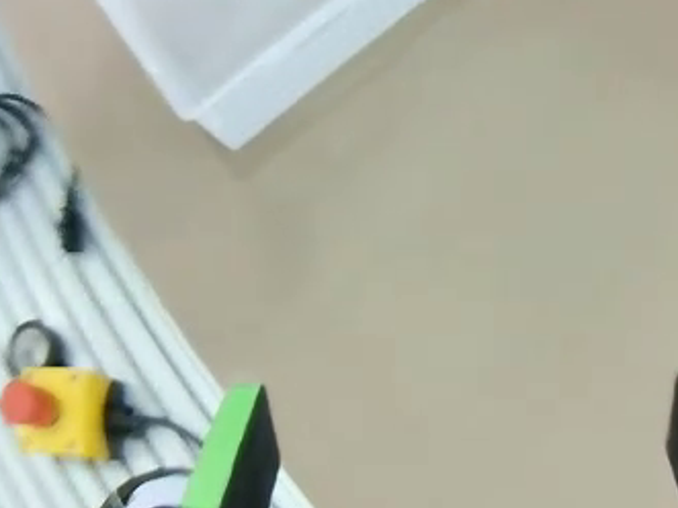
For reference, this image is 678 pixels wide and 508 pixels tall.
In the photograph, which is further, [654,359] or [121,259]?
[121,259]

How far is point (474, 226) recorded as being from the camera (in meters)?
0.461

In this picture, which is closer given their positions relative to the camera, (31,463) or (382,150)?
(382,150)

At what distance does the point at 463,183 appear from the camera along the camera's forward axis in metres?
0.471

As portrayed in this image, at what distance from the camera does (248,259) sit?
0.496m

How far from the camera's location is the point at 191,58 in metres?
0.561

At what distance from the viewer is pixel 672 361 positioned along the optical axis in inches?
15.82

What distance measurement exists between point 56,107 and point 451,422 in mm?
406

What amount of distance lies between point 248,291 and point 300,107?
0.136m

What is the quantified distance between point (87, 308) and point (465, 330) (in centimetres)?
39.6

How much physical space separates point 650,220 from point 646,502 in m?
0.173

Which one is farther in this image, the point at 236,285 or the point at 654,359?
the point at 236,285

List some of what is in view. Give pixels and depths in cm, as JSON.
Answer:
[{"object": "red stop button", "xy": [52, 406], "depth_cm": 57.7}]

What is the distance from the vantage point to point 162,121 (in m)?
0.552

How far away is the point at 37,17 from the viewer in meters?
0.632

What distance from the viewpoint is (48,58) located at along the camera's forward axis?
24.03 inches

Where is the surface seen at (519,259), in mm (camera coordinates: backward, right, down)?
(-446, 110, 4)

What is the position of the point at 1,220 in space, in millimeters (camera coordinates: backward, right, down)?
(-745, -364, -29)
